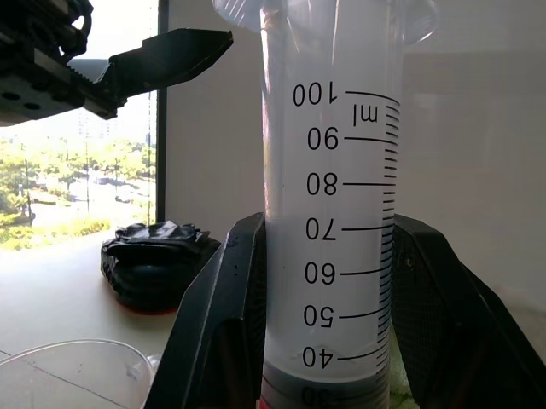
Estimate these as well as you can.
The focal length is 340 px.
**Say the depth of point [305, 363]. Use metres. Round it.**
roughly 0.08 m

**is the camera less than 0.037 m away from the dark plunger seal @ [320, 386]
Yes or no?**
no

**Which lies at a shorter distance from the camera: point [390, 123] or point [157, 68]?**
point [390, 123]

